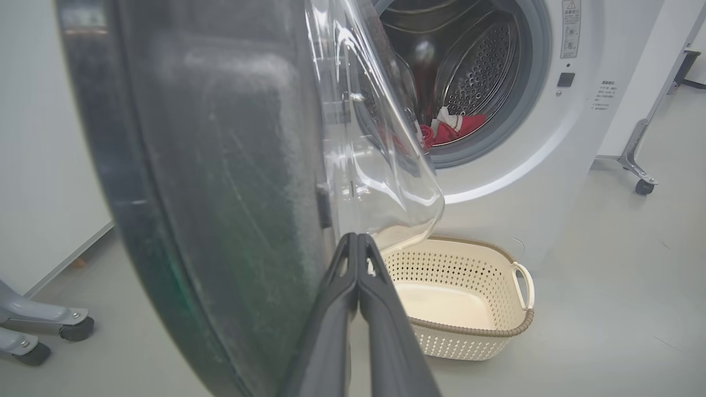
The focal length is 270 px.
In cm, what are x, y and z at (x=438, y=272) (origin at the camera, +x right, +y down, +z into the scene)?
(18.9, 17.0, 58.7)

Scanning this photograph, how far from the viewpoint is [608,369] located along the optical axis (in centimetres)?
44.5

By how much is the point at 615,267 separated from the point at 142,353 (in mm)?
1060

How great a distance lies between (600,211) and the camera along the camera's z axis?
812 mm

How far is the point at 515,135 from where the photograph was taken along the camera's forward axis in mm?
449

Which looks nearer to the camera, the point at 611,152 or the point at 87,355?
the point at 87,355

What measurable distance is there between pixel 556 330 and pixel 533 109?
1.379ft

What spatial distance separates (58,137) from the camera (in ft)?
2.140

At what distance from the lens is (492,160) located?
479mm

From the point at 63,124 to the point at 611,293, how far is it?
4.506 feet

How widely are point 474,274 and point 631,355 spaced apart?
29.8 centimetres

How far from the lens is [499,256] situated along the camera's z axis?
517 mm

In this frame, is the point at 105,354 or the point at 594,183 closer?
the point at 105,354

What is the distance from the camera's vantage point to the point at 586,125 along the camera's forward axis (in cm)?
40.7

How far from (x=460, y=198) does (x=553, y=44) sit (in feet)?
0.903

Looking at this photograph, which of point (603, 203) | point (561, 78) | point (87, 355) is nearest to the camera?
point (561, 78)

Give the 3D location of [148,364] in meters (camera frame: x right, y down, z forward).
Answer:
(-0.378, 0.319, 0.493)

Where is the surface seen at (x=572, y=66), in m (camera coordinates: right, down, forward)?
(0.321, -0.185, 0.380)

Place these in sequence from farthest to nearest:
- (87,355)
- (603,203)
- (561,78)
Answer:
(603,203) > (87,355) > (561,78)

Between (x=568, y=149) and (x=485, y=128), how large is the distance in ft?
0.432

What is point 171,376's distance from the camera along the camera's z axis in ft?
1.552

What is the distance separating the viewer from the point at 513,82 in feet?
1.426

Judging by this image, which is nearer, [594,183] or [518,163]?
[518,163]
